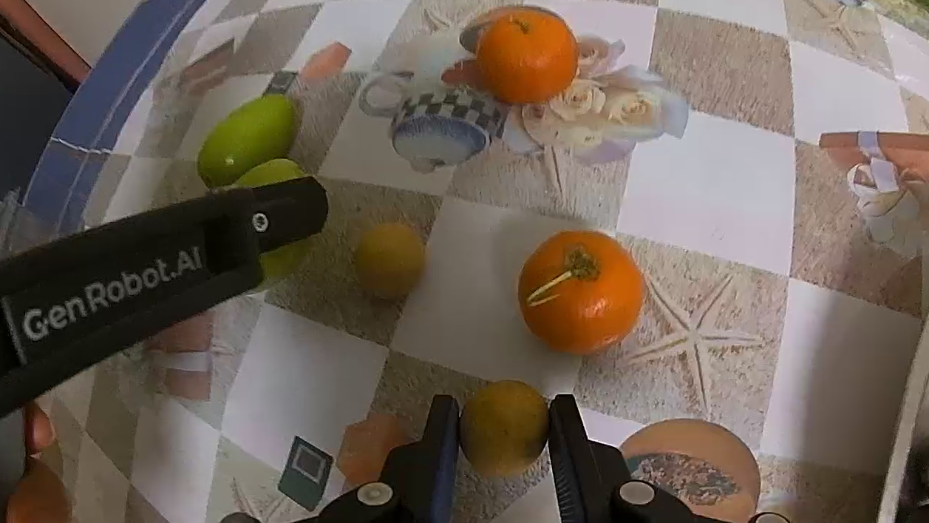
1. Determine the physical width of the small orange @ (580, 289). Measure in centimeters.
3.5
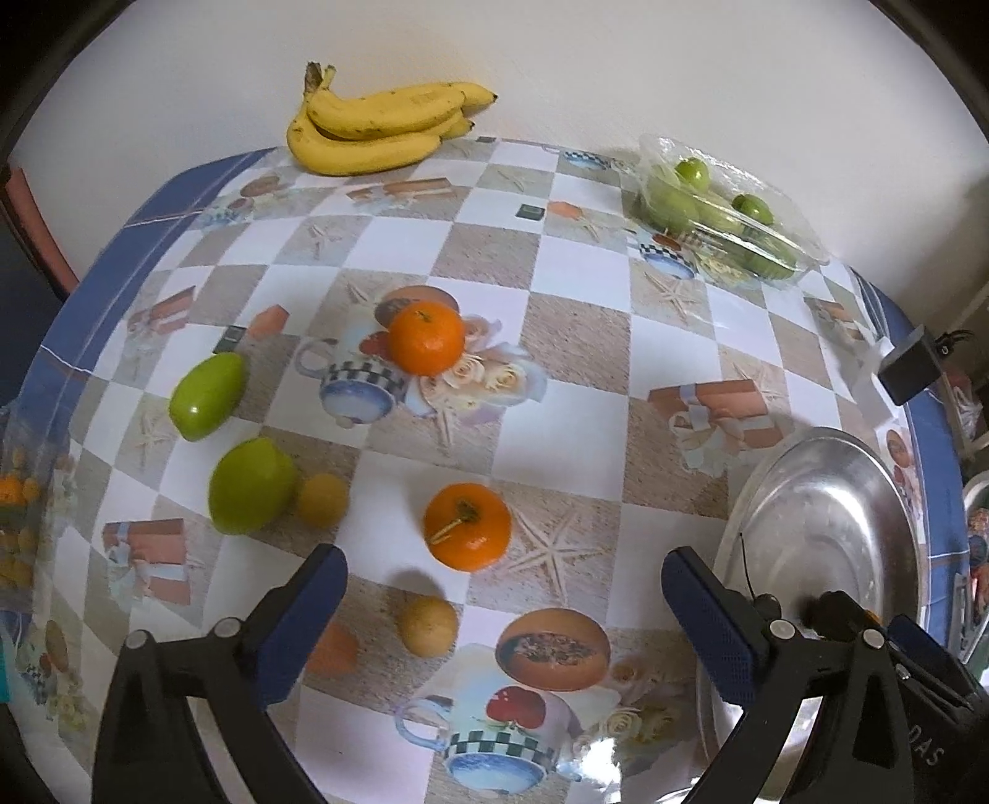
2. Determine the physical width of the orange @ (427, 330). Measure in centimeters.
3.7
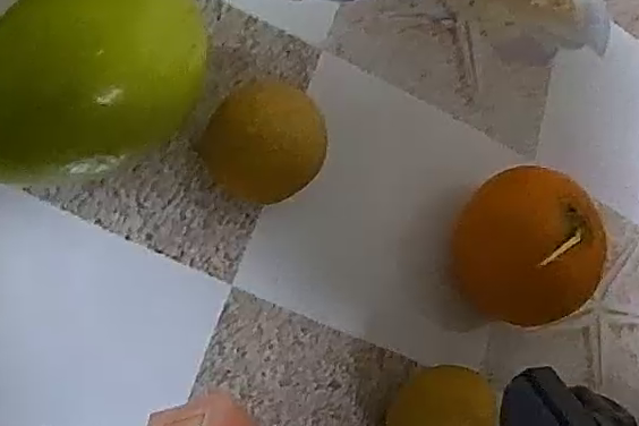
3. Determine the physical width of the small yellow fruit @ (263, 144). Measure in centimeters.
2.5
